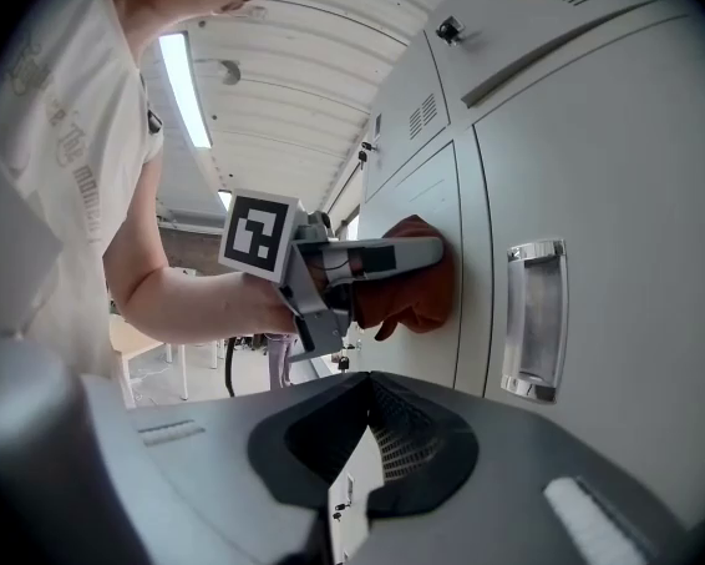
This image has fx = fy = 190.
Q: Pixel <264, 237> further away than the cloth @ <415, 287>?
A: no
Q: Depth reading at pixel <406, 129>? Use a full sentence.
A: Along the camera's viewing axis, pixel <406, 129> is 25.9cm out.
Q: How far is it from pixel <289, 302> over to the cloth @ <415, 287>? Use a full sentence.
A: The segment joining pixel <289, 302> and the cloth @ <415, 287> has a length of 10.4cm.
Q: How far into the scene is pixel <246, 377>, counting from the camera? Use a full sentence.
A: The depth of pixel <246, 377> is 270.6cm.
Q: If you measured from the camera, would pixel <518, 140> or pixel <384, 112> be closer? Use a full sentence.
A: Between pixel <518, 140> and pixel <384, 112>, the lens is nearest to pixel <518, 140>.
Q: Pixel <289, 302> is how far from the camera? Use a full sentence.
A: The camera depth at pixel <289, 302> is 14.4cm.
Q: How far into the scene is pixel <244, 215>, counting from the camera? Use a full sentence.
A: From where the picture was taken, pixel <244, 215> is about 13.1cm away.
